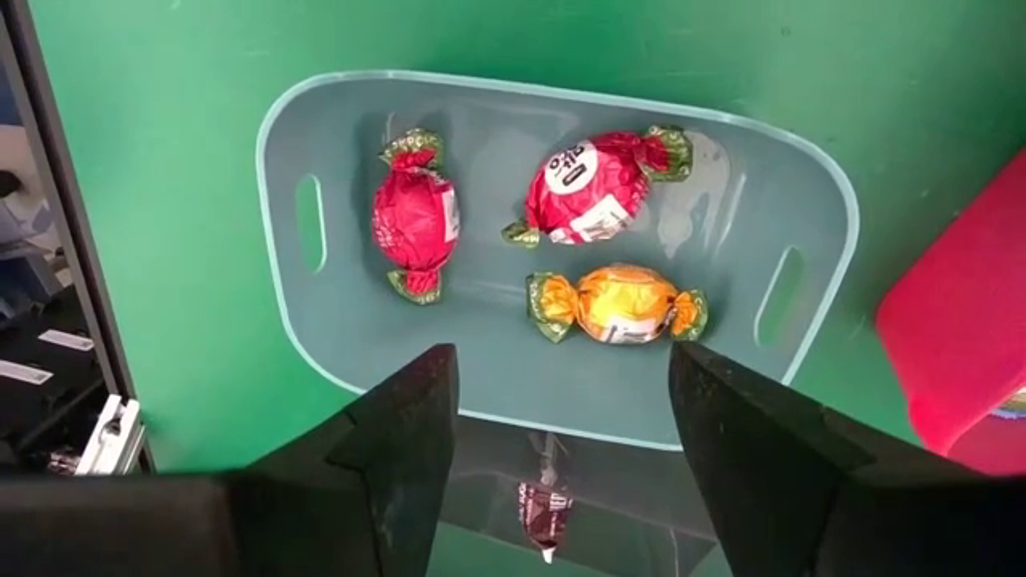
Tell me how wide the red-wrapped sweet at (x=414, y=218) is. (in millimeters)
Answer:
I'd say 30 millimeters.
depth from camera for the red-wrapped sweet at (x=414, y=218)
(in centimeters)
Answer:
About 18 centimeters from the camera.
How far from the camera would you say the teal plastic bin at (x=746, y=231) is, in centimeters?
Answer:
Somewhere near 18 centimeters.
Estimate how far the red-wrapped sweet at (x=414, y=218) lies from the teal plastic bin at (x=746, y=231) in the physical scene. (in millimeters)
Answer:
roughly 114 millimeters
